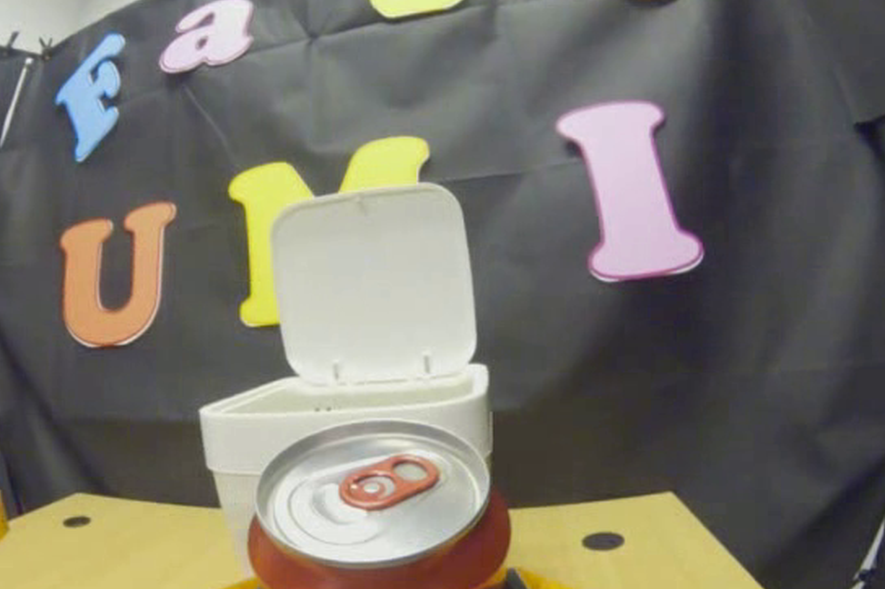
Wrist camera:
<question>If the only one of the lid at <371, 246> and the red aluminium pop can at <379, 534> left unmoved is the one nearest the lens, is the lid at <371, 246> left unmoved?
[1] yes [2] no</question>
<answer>[2]</answer>
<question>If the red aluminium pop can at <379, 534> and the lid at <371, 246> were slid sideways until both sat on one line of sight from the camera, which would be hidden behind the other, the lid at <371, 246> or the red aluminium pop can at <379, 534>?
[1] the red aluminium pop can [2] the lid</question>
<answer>[2]</answer>
